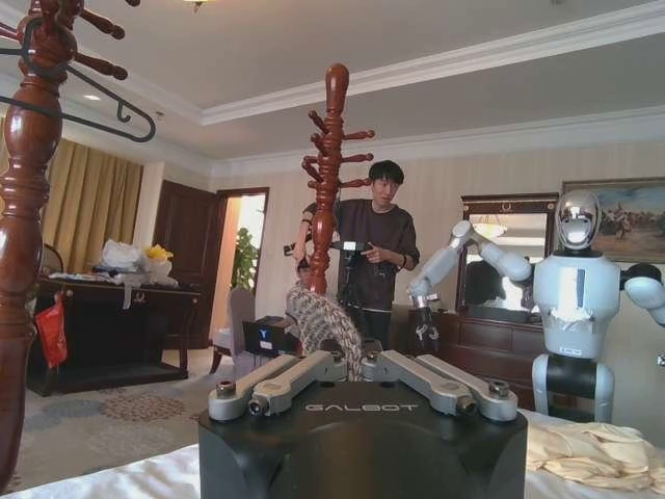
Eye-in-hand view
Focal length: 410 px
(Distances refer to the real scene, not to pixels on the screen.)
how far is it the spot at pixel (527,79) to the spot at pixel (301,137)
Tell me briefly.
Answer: I get 2.26 meters.
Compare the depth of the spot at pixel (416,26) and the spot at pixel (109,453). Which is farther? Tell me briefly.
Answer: That's the spot at pixel (416,26).
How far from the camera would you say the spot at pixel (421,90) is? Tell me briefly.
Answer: About 3.01 meters from the camera.
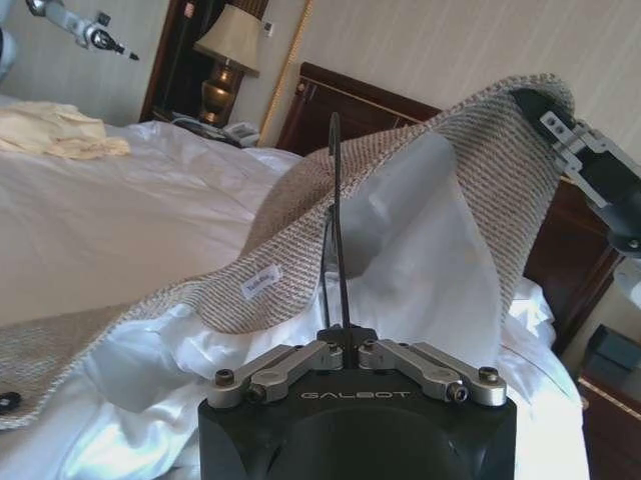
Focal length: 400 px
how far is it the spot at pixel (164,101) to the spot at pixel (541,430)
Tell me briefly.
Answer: I get 3.72 meters.
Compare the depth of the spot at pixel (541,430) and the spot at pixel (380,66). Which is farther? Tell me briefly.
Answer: That's the spot at pixel (380,66).
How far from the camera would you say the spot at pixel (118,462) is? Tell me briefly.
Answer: About 0.32 meters from the camera.
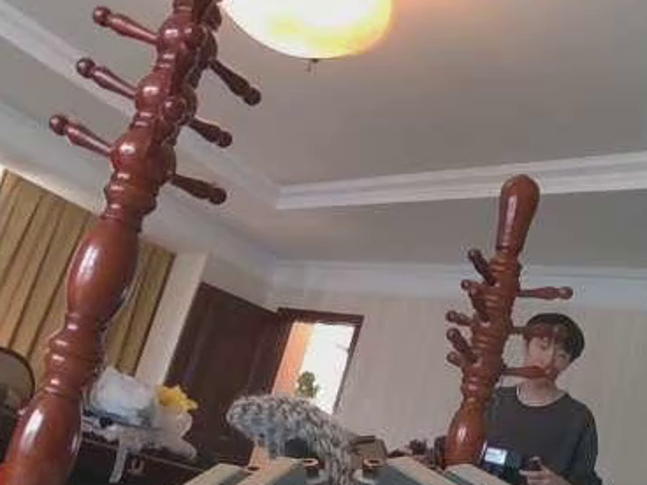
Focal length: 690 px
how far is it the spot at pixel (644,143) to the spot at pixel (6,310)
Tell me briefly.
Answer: I get 4.38 meters.
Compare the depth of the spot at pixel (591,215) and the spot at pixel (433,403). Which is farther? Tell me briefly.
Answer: That's the spot at pixel (433,403).
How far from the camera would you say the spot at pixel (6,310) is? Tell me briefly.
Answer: About 5.06 meters from the camera.
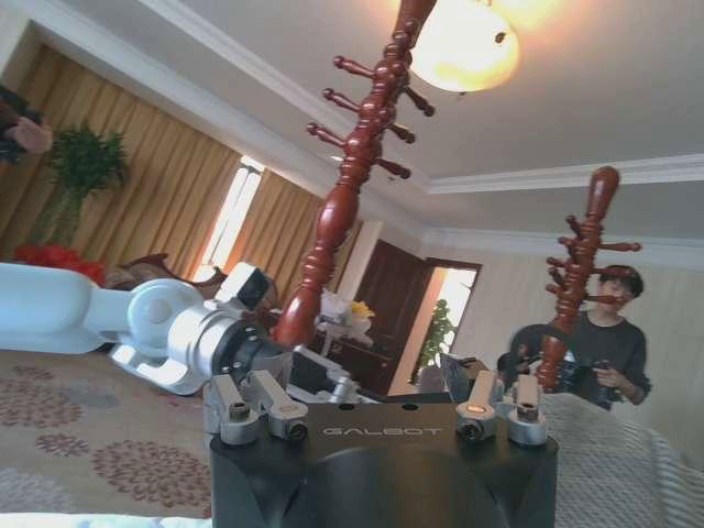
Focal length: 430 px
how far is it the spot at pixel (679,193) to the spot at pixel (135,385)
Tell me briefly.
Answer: I get 3.84 meters.
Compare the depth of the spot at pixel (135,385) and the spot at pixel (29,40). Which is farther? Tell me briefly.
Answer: That's the spot at pixel (29,40).
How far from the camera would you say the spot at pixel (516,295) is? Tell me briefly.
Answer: About 4.41 meters from the camera.
